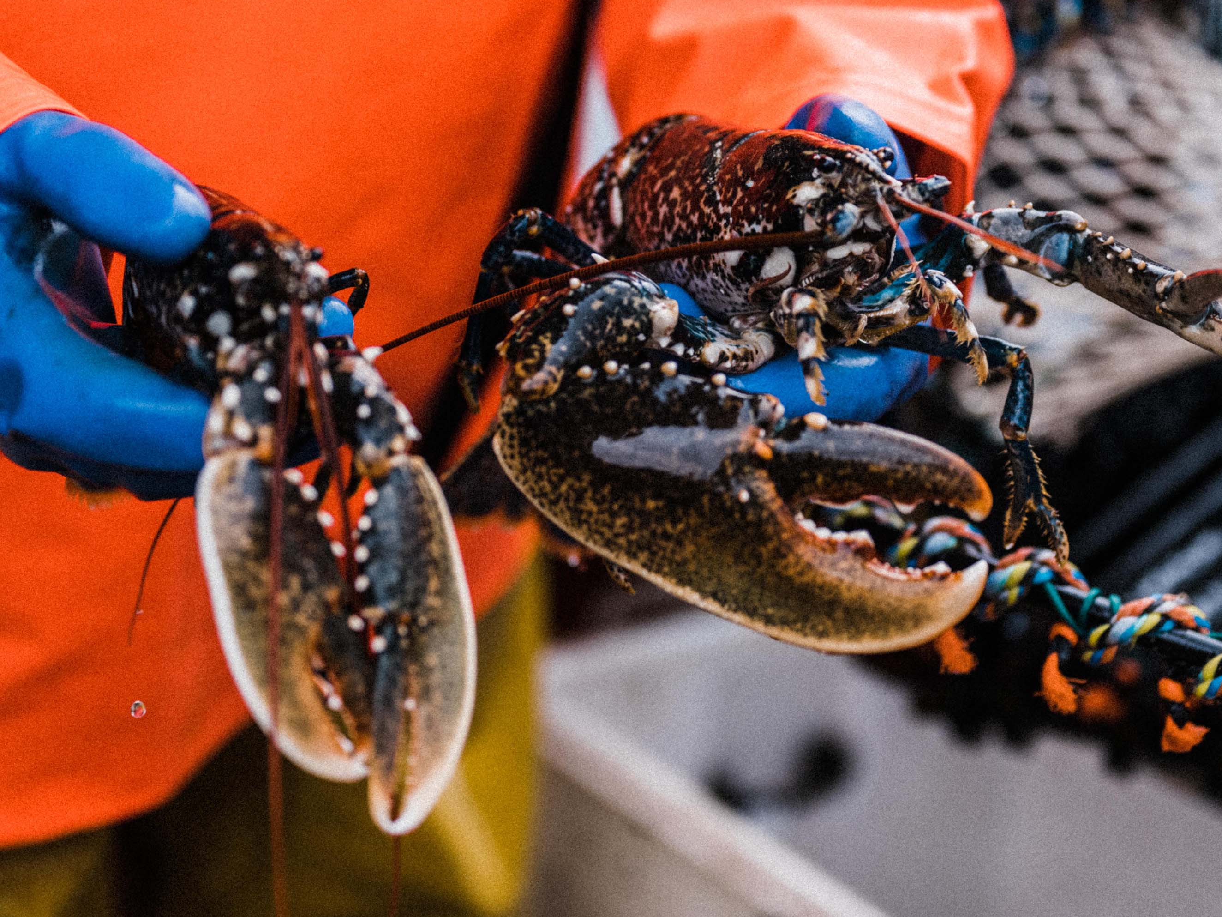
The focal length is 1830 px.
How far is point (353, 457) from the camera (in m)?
0.45
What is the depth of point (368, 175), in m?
0.59
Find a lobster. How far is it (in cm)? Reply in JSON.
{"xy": [763, 309], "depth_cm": 53.5}
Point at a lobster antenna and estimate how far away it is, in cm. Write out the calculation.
Location: (602, 268)
Edges: (374, 351), (818, 234)
Apparent size = sqrt((818 - 374)^2 + (351 - 234)^2) = 459 px
True size: about 13.1 cm
Depth = focal length * true size / apparent size = 1830 * 13.1 / 459 = 52.2 cm
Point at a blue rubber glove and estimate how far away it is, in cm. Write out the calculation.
Location: (859, 363)
Edges: (836, 419), (847, 100)
Apparent size = sqrt((847 - 836)^2 + (419 - 100)^2) = 319 px
True size: about 9.4 cm
Depth = focal length * true size / apparent size = 1830 * 9.4 / 319 = 53.9 cm
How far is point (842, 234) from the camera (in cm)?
51.3
